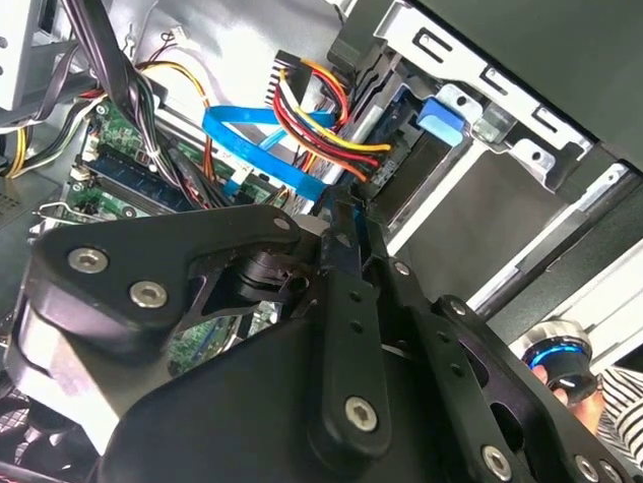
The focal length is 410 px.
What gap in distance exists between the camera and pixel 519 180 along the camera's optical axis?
0.686 feet

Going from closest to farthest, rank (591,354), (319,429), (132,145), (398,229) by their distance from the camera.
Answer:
(319,429) → (398,229) → (132,145) → (591,354)

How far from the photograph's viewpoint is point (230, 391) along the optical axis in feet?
0.214

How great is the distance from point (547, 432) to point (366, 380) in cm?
4.6

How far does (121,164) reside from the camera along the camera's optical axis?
297 millimetres

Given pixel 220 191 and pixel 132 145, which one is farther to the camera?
pixel 132 145

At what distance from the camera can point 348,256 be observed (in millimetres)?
113

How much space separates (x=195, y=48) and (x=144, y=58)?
35mm

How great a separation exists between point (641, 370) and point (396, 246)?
0.665 metres

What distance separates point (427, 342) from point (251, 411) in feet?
0.141

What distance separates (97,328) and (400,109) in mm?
127

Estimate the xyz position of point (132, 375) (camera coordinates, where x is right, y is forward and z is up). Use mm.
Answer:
(-31, 67, -22)

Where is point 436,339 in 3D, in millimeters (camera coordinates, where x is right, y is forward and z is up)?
(26, 92, -22)

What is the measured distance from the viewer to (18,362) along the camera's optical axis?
0.074m

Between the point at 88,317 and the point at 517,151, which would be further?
the point at 517,151

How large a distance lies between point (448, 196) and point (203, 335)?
10.44 inches

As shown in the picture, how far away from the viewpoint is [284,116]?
15.8 centimetres

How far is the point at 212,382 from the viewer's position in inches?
2.57

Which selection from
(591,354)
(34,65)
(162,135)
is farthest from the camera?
(591,354)

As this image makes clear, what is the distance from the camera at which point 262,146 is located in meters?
0.252

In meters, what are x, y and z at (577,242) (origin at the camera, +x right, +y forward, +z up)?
(0.093, 0.146, 0.000)

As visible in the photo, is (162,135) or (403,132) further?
(162,135)

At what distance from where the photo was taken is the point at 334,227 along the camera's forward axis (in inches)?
4.93
